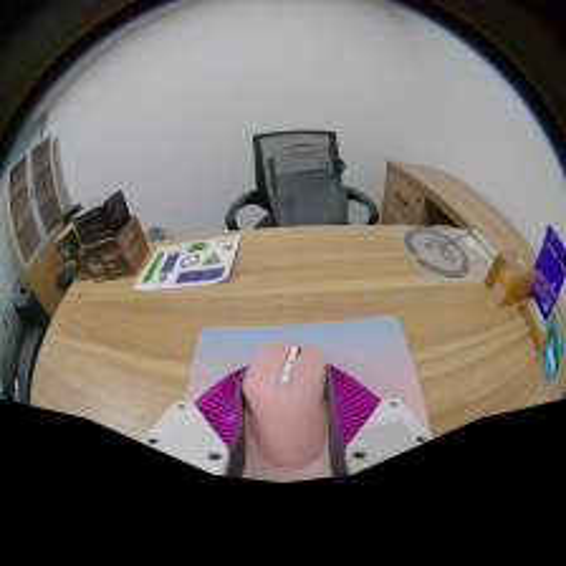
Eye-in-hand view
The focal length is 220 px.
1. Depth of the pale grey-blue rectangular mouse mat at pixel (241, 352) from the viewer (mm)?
251
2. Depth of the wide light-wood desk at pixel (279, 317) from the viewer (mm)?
289
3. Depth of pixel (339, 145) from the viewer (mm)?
1255
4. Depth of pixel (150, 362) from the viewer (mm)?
242
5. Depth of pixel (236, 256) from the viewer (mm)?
399
